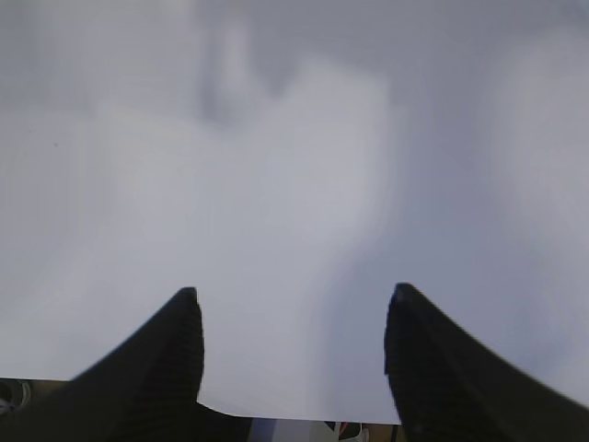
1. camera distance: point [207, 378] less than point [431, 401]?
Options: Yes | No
No
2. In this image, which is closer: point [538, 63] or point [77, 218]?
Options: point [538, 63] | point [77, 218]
point [538, 63]
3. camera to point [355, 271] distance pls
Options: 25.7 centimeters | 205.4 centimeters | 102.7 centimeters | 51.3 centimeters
25.7 centimeters
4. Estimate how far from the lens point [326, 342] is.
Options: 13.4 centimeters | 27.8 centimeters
27.8 centimeters
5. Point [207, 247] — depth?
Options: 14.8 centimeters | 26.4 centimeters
26.4 centimeters
